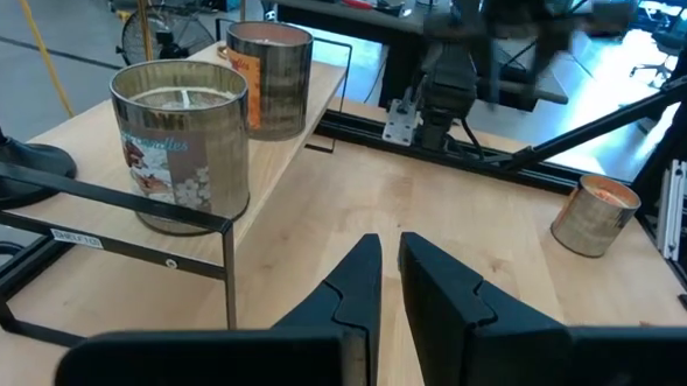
Question: How far is the black candle stick holder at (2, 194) from the end of the gripper fingers?
Answer: 25.8 cm

